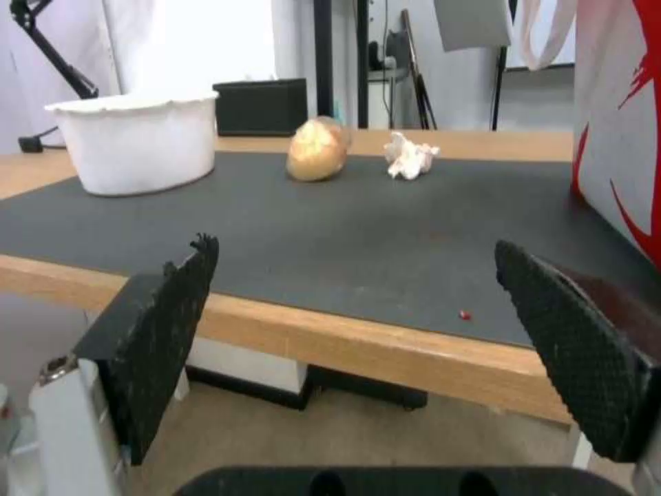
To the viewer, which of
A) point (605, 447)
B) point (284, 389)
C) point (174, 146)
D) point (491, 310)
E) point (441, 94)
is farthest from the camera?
point (441, 94)

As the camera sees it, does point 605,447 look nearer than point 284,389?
Yes

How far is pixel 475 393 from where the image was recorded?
195mm

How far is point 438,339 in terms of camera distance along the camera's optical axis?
208mm

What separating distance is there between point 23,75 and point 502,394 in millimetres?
1477

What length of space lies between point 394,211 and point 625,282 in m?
0.210

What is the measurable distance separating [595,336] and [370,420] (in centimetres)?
122.5

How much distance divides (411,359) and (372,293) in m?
0.059

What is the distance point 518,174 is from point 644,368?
0.444 m

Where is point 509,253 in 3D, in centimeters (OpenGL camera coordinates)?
(6.4, -0.3, -11.8)

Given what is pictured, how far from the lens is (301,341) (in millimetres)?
232

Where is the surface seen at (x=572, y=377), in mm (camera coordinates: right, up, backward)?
(63, -26, -87)

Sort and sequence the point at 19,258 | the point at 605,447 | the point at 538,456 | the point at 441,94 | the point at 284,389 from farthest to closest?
the point at 441,94, the point at 284,389, the point at 538,456, the point at 19,258, the point at 605,447

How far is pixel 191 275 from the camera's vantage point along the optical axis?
0.107m

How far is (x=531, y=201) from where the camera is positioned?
0.379 meters

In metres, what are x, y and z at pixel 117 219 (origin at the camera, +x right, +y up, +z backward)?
(-0.263, 0.022, -0.413)

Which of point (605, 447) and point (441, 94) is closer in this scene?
point (605, 447)

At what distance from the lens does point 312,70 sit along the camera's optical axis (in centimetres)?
111.0

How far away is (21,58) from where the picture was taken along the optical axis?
1062 mm

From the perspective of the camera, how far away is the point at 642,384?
0.224ft

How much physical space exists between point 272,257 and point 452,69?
9.462ft

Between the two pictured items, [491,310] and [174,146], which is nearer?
[491,310]

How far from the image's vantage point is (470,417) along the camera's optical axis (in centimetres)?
120.4
